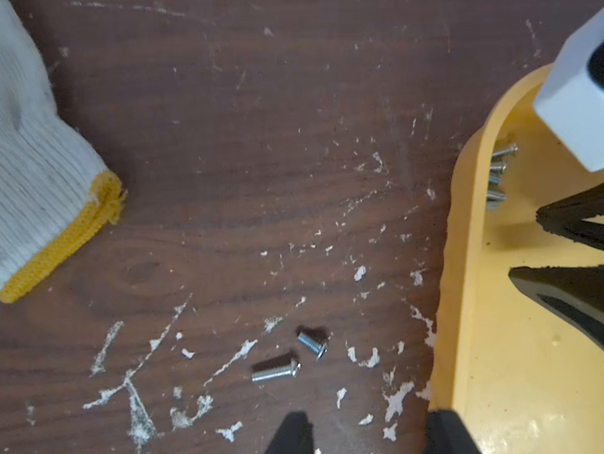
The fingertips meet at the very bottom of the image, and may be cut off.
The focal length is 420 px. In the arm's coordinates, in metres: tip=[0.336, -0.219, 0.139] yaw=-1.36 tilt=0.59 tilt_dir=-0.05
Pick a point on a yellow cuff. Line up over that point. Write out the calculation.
Yellow cuff: pixel (105, 202)
Where the gripper would land: (322, 323)
Error right in the image ≈ -0.102 m
Error up in the image ≈ 0.057 m
Image right, in the arm's axes = (cos(yaw), sin(yaw)) = (cos(-1.36), sin(-1.36)) = (0.209, -0.978)
Image up, in the arm's axes = (-sin(yaw), cos(yaw)) = (0.978, 0.209)
Move = error right × image right + error up × image up = -0.102 × (0.209, -0.978) + 0.057 × (0.978, 0.209) = (0.034, 0.112) m
Target = tip + move = (0.336, -0.219) + (0.034, 0.112) = (0.370, -0.107) m
Distance to move = √(0.034² + 0.112²) = 0.117 m
Already lined up (within 0.02 m)? 0.117 ≥ 0.02, so no
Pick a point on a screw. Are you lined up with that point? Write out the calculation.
Screw: pixel (285, 369)
Where the gripper would land: (322, 323)
Error right in the image ≈ -0.019 m
Error up in the image ≈ -0.020 m
Image right, in the arm's axes = (cos(yaw), sin(yaw)) = (cos(-1.36), sin(-1.36)) = (0.209, -0.978)
Image up, in the arm's axes = (-sin(yaw), cos(yaw)) = (0.978, 0.209)
Move = error right × image right + error up × image up = -0.019 × (0.209, -0.978) + (-0.020) × (0.978, 0.209) = (-0.024, 0.014) m
Target = tip + move = (0.336, -0.219) + (-0.024, 0.014) = (0.312, -0.205) m
Distance to move = √((-0.024)² + 0.014²) = 0.028 m
Lined up (within 0.02 m)? 0.028 ≥ 0.02, so no
